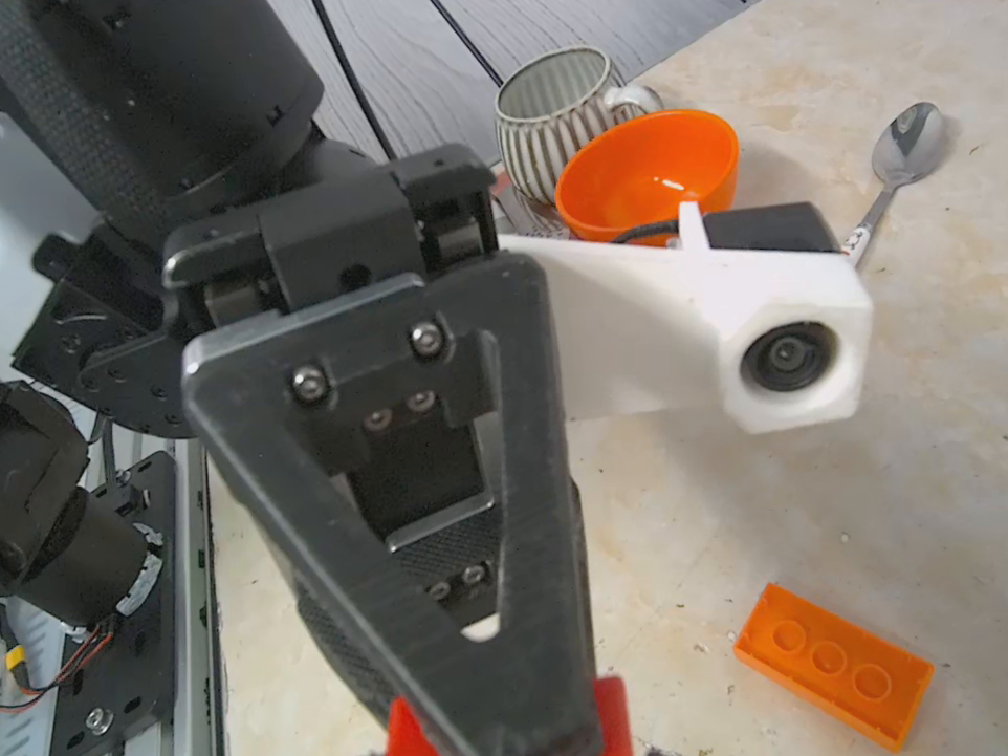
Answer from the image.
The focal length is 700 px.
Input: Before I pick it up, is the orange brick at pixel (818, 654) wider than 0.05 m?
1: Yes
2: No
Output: 2
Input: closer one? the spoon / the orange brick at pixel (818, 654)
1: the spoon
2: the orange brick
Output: 2
